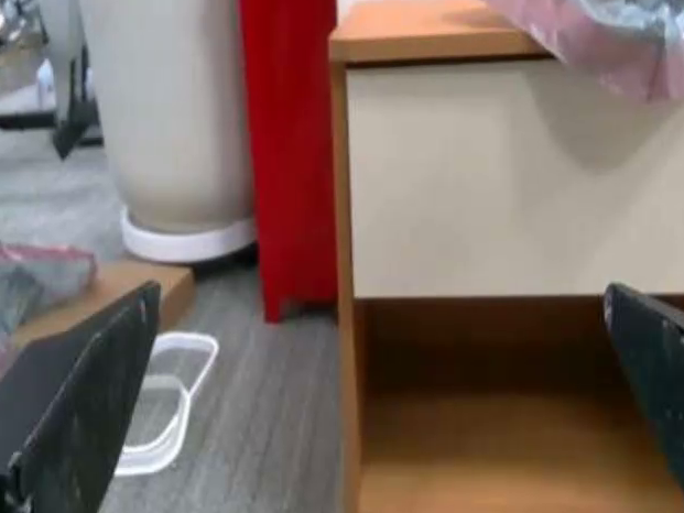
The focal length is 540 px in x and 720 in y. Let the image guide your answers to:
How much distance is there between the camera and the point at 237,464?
0.745m

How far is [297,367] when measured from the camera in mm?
921

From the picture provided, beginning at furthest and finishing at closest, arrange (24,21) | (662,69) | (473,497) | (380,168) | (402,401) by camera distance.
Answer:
(24,21)
(402,401)
(473,497)
(380,168)
(662,69)

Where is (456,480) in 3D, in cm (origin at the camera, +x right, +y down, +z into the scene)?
(12.9, 19.0, 60.6)

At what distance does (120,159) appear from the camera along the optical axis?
1.083m

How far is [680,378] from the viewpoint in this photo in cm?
10.0

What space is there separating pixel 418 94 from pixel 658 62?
6.16 inches

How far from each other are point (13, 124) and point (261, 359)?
5.410 feet

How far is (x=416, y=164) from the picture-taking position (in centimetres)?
42.5

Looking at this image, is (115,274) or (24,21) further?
(24,21)

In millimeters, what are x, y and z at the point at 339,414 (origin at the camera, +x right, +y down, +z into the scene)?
(-4, 180, 819)

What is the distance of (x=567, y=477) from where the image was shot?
60.4 centimetres

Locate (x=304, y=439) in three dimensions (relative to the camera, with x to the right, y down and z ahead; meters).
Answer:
(-0.055, 0.199, 0.778)

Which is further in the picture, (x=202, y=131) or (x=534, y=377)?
(x=202, y=131)

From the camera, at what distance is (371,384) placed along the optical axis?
29.37 inches

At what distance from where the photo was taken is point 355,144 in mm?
426

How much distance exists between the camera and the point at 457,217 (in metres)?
0.437

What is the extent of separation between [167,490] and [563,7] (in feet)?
2.040

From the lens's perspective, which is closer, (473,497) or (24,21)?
(473,497)

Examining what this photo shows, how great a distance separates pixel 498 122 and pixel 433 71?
0.057 metres

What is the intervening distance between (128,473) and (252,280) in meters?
0.493

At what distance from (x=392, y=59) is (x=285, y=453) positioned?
493 millimetres

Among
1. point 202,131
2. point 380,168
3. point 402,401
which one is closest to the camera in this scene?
point 380,168
